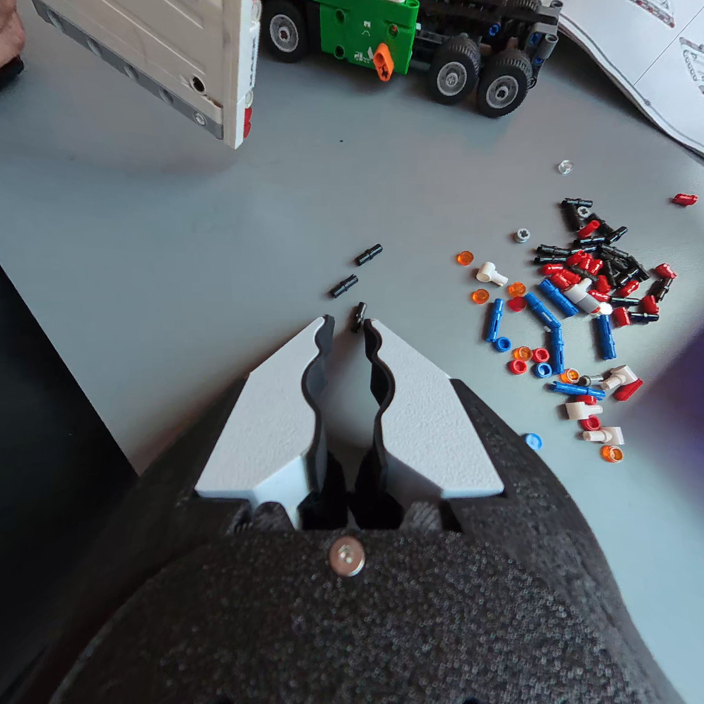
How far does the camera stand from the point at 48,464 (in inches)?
5.19

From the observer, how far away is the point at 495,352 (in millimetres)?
155

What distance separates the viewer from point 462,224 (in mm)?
175

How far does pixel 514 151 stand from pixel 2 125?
315mm

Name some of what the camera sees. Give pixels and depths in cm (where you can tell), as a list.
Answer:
- small black pin (358, 315)
- open booklet (648, 65): 20.5 cm

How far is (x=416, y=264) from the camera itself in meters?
0.167

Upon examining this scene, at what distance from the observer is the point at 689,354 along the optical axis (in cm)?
16.0

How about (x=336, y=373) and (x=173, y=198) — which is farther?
(x=173, y=198)

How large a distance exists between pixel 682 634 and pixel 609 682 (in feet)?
0.520

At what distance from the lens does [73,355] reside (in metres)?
0.144

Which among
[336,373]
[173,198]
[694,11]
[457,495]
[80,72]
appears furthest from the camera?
[694,11]

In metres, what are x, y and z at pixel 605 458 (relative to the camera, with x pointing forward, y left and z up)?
(0.143, -0.123, -0.052)

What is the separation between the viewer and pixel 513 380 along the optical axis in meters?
0.152

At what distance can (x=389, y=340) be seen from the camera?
11.4 cm

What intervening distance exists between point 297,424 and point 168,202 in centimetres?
16.5

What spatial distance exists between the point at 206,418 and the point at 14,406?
0.412 ft

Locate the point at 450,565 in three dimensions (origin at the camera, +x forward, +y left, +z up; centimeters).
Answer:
(4.8, -1.6, -3.5)

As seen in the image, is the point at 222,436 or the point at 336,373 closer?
the point at 222,436
